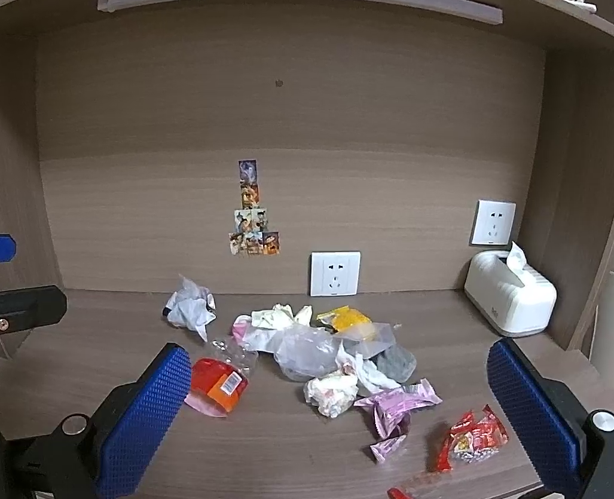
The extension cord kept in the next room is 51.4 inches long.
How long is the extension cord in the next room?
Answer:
The extension cord is 51.4 inches long.
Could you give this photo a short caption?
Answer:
Crumpled litter on a wooden desk
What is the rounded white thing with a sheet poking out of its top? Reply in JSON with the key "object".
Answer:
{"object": "tissue box"}
Say the depth of the wooden desk located at x=279, y=480. Measure in centimetres.
Answer:
around 32.2 centimetres
Compared with the small red scrap located at x=399, y=497, is pixel x=91, y=401 closer to the camera?
Answer:
no
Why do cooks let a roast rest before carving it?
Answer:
Resting helps the meat hold on to its juices when it is sliced.
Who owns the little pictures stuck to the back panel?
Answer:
Can't tell from the photo
